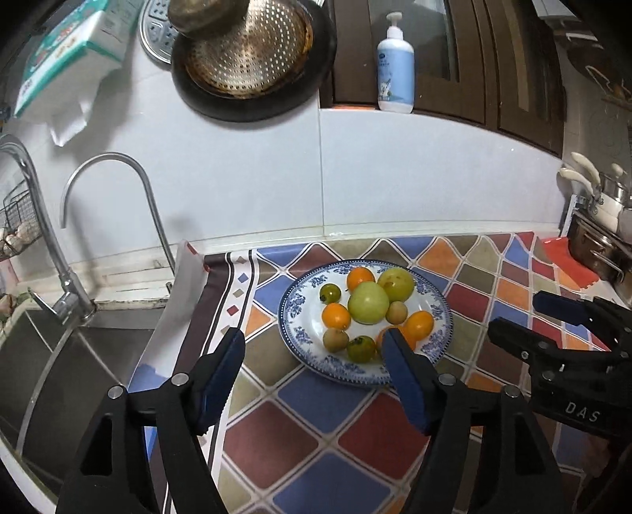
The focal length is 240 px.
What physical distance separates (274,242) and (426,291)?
240mm

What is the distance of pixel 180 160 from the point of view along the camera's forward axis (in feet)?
0.981

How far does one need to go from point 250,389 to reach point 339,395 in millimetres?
87

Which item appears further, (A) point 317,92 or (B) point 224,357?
(A) point 317,92

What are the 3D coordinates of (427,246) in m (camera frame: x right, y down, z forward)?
(0.195, -0.037, 0.380)

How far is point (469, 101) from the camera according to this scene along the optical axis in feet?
1.070

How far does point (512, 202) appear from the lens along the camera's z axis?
38.4cm

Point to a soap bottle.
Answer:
(395, 67)

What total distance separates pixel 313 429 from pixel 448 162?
1.392 feet

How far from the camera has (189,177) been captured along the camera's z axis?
0.316m

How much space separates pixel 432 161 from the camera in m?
0.337

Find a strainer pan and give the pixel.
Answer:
(249,59)

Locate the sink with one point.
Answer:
(51, 356)

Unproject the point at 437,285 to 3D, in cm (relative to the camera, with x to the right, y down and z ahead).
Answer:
(19.0, 2.6, 33.6)

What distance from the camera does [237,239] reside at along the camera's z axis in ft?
1.256

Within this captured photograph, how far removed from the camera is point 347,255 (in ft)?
1.248

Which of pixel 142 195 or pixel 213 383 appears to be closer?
pixel 213 383

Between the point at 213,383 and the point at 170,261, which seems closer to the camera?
the point at 213,383

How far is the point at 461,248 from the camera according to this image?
0.384 metres

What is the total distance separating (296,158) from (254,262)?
169 millimetres
